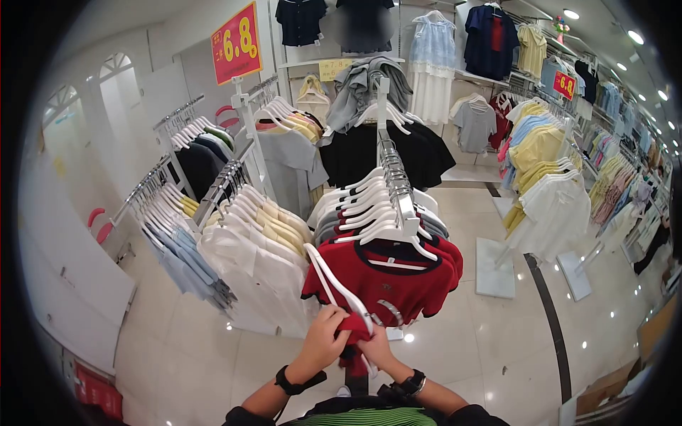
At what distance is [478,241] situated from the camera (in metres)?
1.847

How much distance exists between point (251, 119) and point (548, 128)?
1506 millimetres

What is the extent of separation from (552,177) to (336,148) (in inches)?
42.54

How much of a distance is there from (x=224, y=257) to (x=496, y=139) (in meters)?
2.606

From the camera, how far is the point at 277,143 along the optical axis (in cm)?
80.2

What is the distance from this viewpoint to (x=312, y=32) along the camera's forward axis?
143.5 centimetres

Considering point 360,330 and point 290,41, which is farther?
point 290,41

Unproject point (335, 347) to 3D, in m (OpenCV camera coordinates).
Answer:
(-0.030, 0.223, 0.304)

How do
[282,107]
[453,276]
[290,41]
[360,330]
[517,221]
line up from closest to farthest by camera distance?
[360,330]
[453,276]
[282,107]
[517,221]
[290,41]

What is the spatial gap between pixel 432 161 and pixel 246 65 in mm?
691

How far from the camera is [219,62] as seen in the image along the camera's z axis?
1.668 feet

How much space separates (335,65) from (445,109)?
1.164 m

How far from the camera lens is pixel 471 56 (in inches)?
61.35

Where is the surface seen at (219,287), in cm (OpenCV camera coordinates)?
(-66.3, 38.6, 89.3)

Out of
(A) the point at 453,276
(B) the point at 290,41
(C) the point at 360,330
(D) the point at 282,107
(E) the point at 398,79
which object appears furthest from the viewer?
(B) the point at 290,41

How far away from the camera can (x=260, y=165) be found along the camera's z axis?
765 mm

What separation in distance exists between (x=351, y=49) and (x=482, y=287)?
2.323m

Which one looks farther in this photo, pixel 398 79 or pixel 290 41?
pixel 290 41

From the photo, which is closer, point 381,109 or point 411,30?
point 381,109

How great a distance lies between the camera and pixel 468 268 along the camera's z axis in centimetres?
171.2

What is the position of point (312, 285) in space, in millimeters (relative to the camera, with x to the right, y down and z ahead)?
(-119, 218, 600)

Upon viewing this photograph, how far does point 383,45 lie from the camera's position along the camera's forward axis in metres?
1.472

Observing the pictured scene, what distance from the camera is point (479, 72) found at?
161.3 cm
